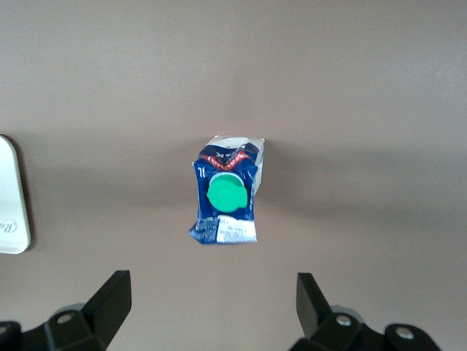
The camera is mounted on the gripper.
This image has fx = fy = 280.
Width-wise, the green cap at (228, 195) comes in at three centimetres.
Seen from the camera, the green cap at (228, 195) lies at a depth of twenty-four centimetres.
